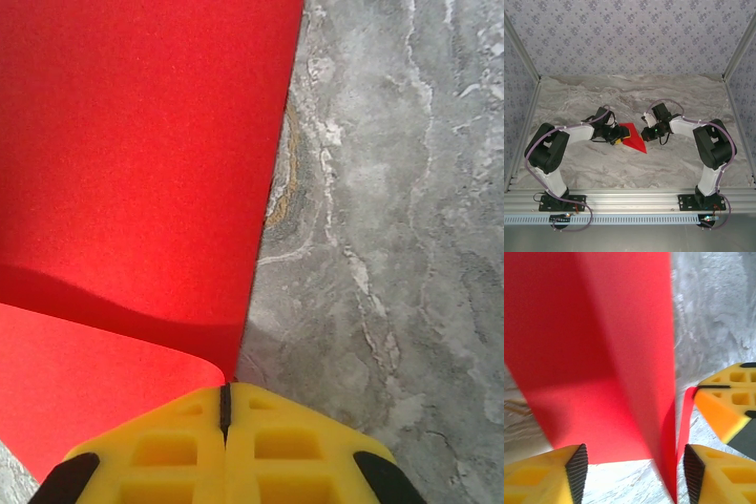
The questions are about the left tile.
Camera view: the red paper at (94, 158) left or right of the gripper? left
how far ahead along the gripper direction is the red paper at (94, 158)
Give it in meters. 0.043 meters
